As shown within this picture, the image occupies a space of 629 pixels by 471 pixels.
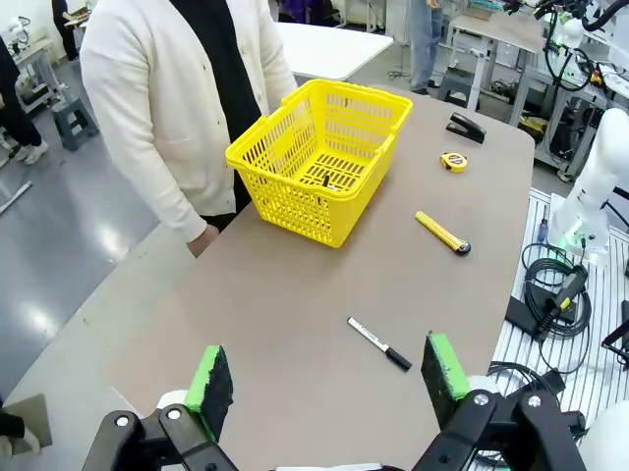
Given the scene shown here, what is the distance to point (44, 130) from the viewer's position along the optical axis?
2.939 m

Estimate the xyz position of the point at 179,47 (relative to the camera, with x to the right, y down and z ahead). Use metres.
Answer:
(-0.238, -0.343, 0.540)

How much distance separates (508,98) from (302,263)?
335.7cm

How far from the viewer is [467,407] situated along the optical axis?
0.319 feet

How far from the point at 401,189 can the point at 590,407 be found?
0.711 metres

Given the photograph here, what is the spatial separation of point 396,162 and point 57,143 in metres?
3.358

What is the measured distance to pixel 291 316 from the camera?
625 millimetres

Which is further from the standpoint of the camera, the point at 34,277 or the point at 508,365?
the point at 34,277

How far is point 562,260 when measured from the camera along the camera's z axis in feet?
2.723

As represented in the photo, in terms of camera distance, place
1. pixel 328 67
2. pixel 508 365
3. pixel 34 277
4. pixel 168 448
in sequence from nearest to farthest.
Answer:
pixel 168 448
pixel 508 365
pixel 328 67
pixel 34 277

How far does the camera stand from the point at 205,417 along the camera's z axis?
111mm

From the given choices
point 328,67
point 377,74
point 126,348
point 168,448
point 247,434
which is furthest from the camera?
point 377,74

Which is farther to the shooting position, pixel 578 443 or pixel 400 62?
pixel 400 62

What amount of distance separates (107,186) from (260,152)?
2114 millimetres

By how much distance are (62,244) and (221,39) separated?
205.0 cm

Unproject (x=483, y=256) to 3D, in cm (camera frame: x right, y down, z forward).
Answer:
(35.5, 3.6, 68.5)

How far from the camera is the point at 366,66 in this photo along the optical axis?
337.1cm

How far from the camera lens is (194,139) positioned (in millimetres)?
687

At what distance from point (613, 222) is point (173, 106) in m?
1.440

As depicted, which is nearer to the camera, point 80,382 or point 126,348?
point 126,348

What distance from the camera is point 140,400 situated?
0.524m

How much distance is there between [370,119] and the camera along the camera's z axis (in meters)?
0.783

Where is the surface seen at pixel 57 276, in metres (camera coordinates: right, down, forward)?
(-1.585, 0.228, 1.803)
